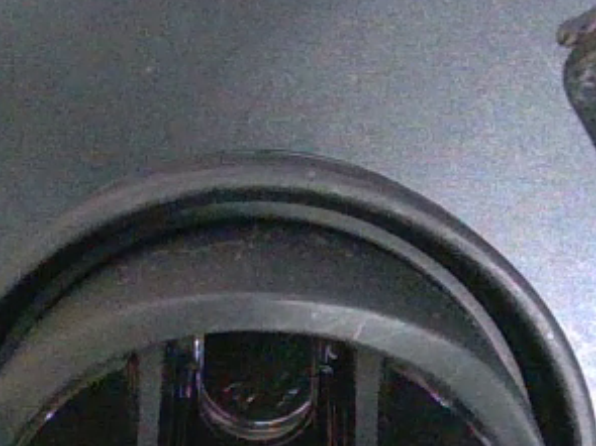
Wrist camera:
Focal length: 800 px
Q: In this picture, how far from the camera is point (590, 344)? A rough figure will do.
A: about 20 cm
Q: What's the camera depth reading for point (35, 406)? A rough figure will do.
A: about 8 cm
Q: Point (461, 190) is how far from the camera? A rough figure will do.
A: about 20 cm
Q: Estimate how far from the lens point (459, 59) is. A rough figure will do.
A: about 20 cm
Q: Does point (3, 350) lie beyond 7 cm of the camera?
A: yes
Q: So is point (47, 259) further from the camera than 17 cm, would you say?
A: no
